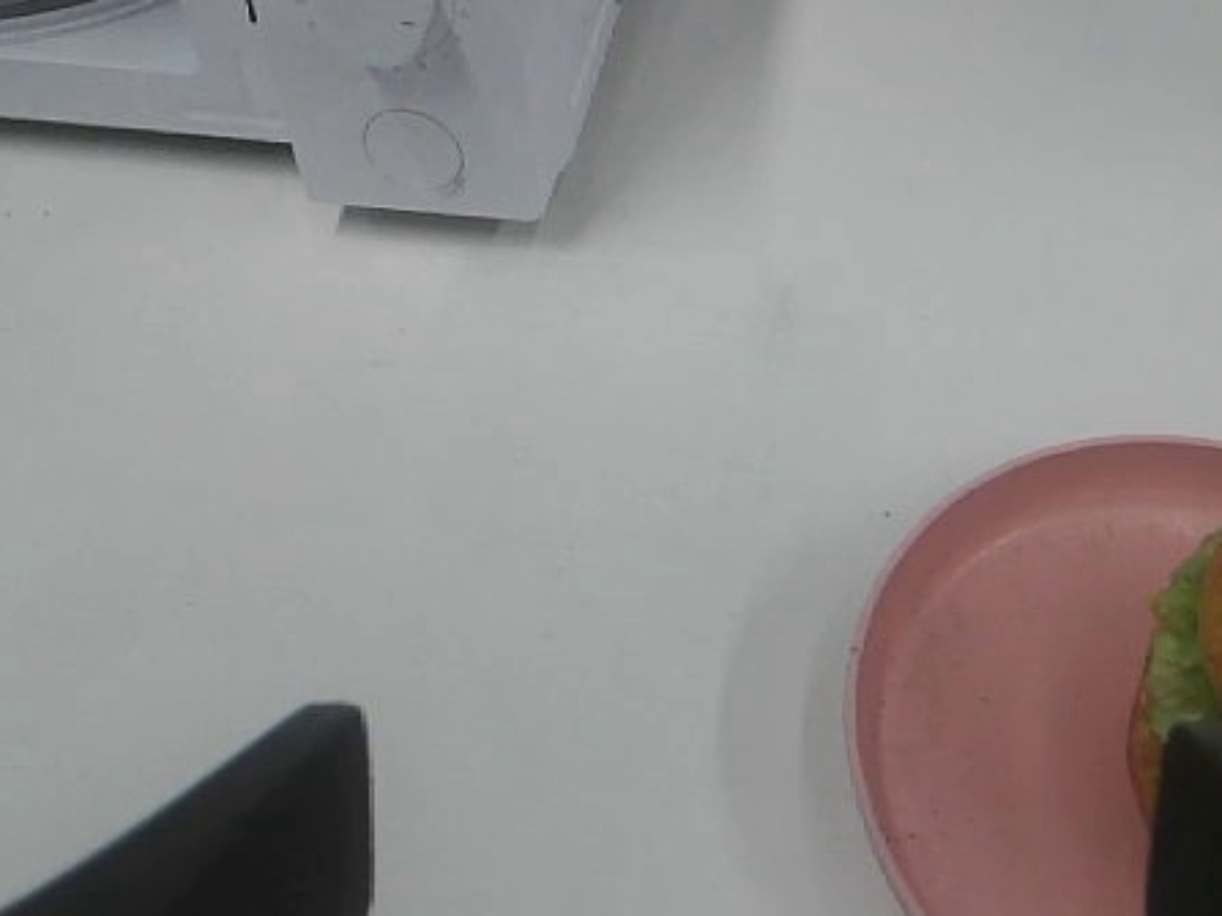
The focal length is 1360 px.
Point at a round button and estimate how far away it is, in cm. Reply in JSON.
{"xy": [408, 146], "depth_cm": 48.4}
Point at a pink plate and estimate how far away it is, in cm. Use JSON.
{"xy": [1004, 638], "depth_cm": 40.2}
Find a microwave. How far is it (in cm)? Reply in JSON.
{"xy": [397, 12], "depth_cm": 43.2}
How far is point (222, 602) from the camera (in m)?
0.41
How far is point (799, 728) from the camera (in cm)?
38.7
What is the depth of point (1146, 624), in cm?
40.7
